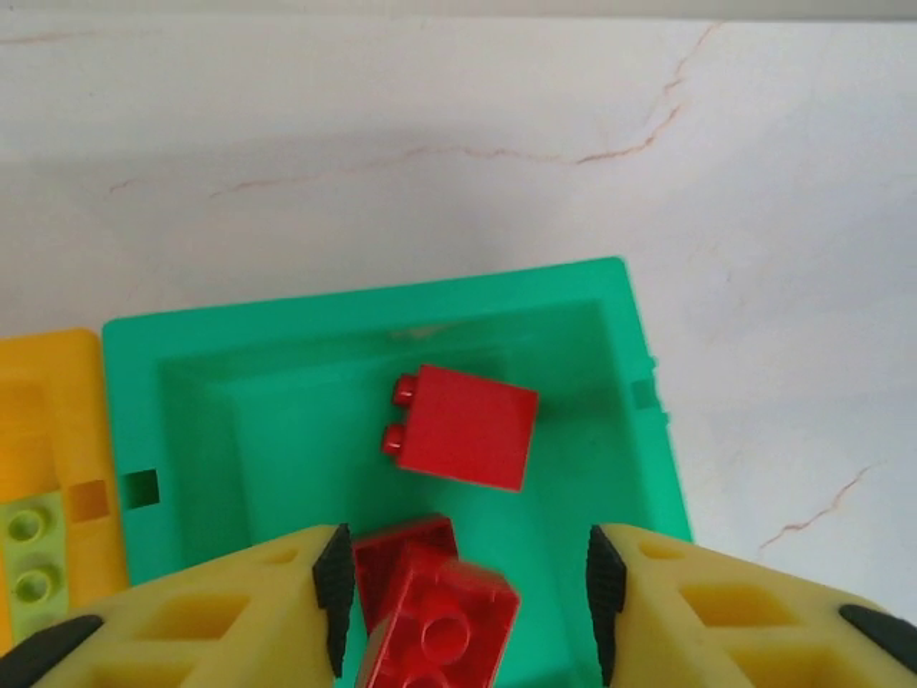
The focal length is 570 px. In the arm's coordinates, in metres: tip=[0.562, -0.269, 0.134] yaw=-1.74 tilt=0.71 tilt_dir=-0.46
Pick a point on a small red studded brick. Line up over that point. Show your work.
Small red studded brick: at (439, 631)
Where the gripper would land: (399, 512)
Error right in the picture ≈ 0.007 m
Error up in the picture ≈ -0.027 m
Picture right, in the arm's axes = (cos(yaw), sin(yaw)) = (cos(-1.74), sin(-1.74)) = (-0.168, -0.986)
Picture up, in the arm's axes = (-sin(yaw), cos(yaw)) = (0.986, -0.168)
Move = error right · picture right + error up · picture up = 0.007 · (-0.168, -0.986) + (-0.027) · (0.986, -0.168) = (-0.028, -0.002) m
New position = tip + move = (0.562, -0.269) + (-0.028, -0.002) = (0.534, -0.271) m
Distance to move = √((-0.028)² + (-0.002)²) = 0.028 m
Lined up already (within 0.02 m)? 0.028 ≥ 0.02, so no
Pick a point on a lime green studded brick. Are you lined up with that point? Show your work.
Lime green studded brick: at (32, 553)
Where the gripper would land: (399, 512)
Error right in the picture ≈ -0.101 m
Error up in the picture ≈ -0.008 m
Picture right, in the arm's axes = (cos(yaw), sin(yaw)) = (cos(-1.74), sin(-1.74)) = (-0.168, -0.986)
Picture up, in the arm's axes = (-sin(yaw), cos(yaw)) = (0.986, -0.168)
Move = error right · picture right + error up · picture up = -0.101 · (-0.168, -0.986) + (-0.008) · (0.986, -0.168) = (0.009, 0.101) m
New position = tip + move = (0.562, -0.269) + (0.009, 0.101) = (0.571, -0.168) m
Distance to move = √(0.009² + 0.101²) = 0.101 m
Lined up (within 0.02 m)? 0.101 ≥ 0.02, so no
